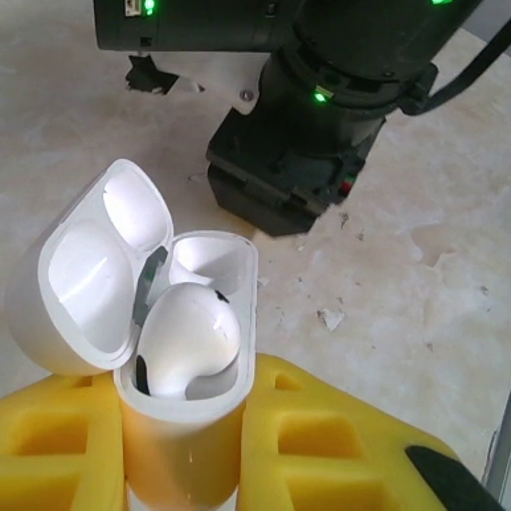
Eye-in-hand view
Would a 3 cm gap between the fingers be wide enough for the white earbud? Return a boolean. True
Someone wants to drag the white charging case seen at [86, 285] to the white earbud. Do they drag it right or left in the picture? Right
